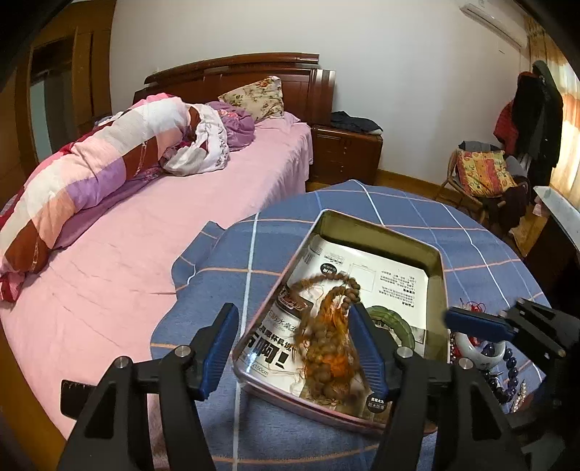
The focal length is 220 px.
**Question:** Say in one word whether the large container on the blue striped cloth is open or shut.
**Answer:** Open

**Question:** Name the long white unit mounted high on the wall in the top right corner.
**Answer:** It is an air conditioner.

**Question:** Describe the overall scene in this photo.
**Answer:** This is a bedroom with a large bed covered in pink bedding and a rumpled multicoloured blanket. In front, an open tin holding beads and jewellery sits on a blue striped cloth, with more beads beside it. A black gripper reaches in from the bottom, and a chair with a patterned cushion stands in the back.

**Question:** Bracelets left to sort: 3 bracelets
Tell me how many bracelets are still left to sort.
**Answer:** There are 3 bracelets left to sort.

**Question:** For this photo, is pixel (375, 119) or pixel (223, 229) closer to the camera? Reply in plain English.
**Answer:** Of pixel (375, 119) and pixel (223, 229), the shallower in depth is pixel (223, 229).

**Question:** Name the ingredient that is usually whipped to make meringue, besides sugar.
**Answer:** Egg whites

